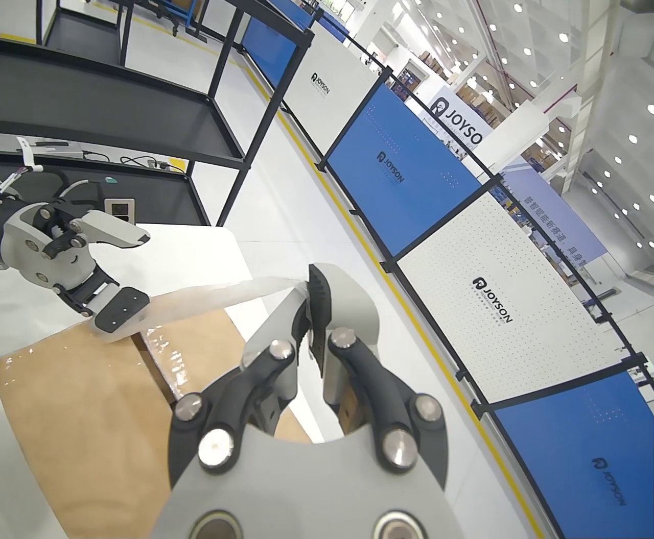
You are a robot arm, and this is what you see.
Prompt: What's the distance from my viewpoint to the spot at pixel (431, 262)?
[A] 2.00 meters
[B] 0.45 meters
[C] 0.95 meters
Response: [A]

Prompt: In three-dimensional space, how far apart are the spot at pixel (321, 60) and the spot at pixel (231, 93)?
[A] 0.59 meters
[B] 1.04 meters
Response: [B]

Prompt: The spot at pixel (132, 428) further away than the spot at pixel (161, 346)?
[A] Yes
[B] No
Response: [B]

Prompt: The spot at pixel (231, 93) or the spot at pixel (51, 451), farther from camera?
[A] the spot at pixel (231, 93)
[B] the spot at pixel (51, 451)
Response: [A]

Prompt: please estimate depth for the spot at pixel (458, 192)
[A] 1.84 meters
[B] 5.43 meters
[C] 2.64 meters
[D] 3.79 meters
Response: [A]

Prompt: How far back from the lens is the spot at pixel (321, 60)?
[A] 2.53 meters
[B] 1.29 meters
Response: [A]

